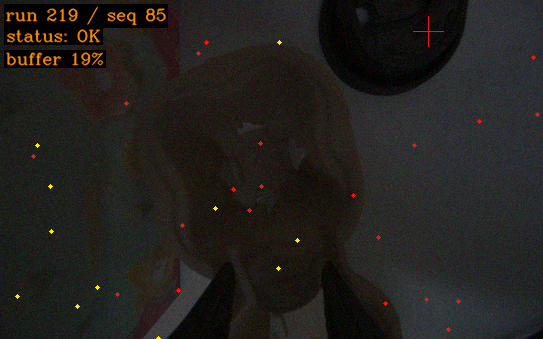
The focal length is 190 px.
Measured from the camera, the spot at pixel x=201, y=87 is 9.3 cm away.
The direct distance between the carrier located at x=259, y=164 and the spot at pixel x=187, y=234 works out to 6.1 cm.
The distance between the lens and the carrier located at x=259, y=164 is 13.6 cm.
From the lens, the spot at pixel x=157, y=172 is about 9.8 cm away.
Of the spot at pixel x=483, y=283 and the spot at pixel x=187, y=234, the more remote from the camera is the spot at pixel x=483, y=283.
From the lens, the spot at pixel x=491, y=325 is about 13.3 cm away.
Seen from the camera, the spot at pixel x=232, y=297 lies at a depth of 9.5 cm.
